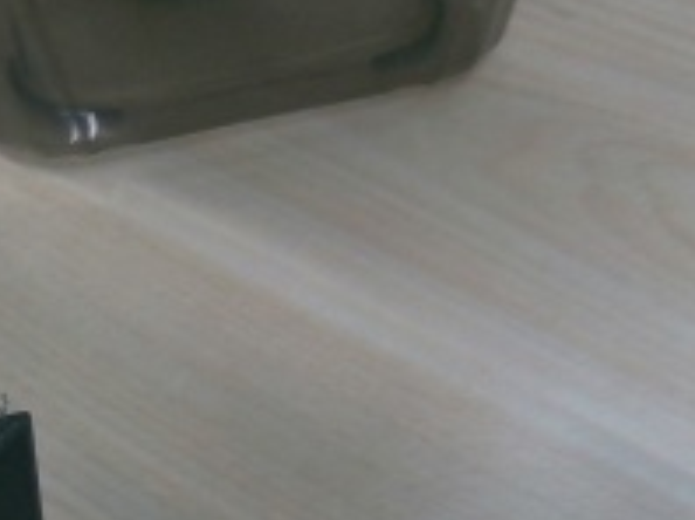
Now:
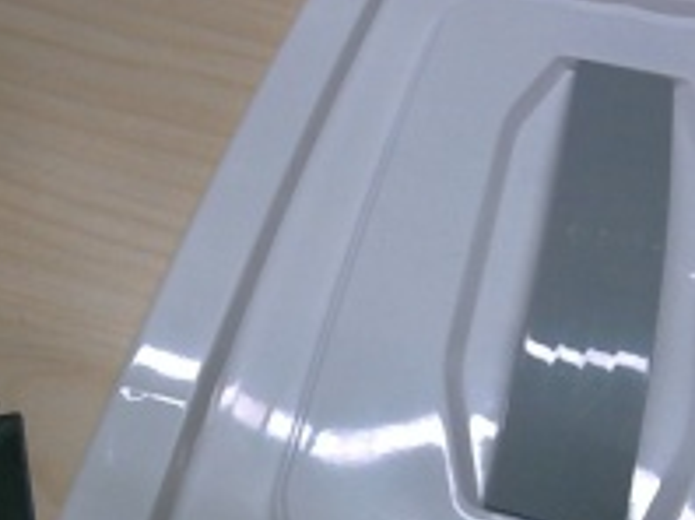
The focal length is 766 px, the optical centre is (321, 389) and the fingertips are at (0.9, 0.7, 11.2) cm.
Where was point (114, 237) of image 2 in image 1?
out of view
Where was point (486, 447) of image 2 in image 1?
out of view
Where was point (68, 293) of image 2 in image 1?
[673, 99]
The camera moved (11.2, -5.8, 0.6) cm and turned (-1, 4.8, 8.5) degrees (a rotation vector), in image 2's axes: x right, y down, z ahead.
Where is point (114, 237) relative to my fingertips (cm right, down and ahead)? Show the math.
In image 1: out of view, so can't triangulate
Depth by eye ≈ 18.1 cm
Right of the camera = (x - centre x) · depth / focal length = (114 - 321) · 18.1 / 766 = -4.9 cm
Down from the camera = (y - centre y) · depth / focal length = (237 - 389) · 18.1 / 766 = -3.6 cm
Offset = (right, down, depth) - fingertips = (-4.9, -3.6, 18.1) - (0.9, 0.7, 11.2) = (-5.8, -4.3, 6.9) cm
Would closing now pinch that exact spot? no
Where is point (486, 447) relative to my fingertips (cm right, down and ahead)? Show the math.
In image 1: out of view, so can't triangulate
Depth by eye ≈ 14.3 cm
Right of the camera = (x - centre x) · depth / focal length = (486 - 321) · 14.3 / 766 = 3.1 cm
Down from the camera = (y - centre y) · depth / focal length = (447 - 389) · 14.3 / 766 = 1.1 cm
Offset = (right, down, depth) - fingertips = (3.1, 1.1, 14.3) - (0.9, 0.7, 11.2) = (2.2, 0.4, 3.1) cm
Would closing now pinch that exact spot? no
